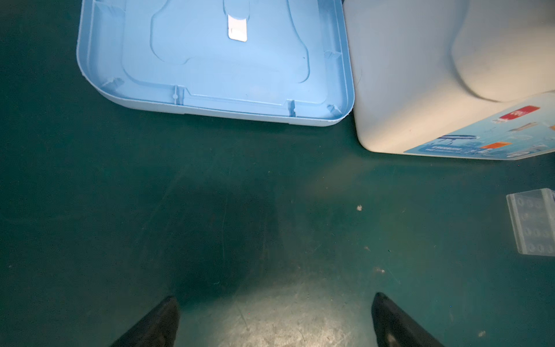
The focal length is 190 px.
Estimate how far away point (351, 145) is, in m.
0.21
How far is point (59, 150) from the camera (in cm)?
14.0
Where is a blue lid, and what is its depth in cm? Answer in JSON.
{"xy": [245, 59], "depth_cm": 19.1}
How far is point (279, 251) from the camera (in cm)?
16.7
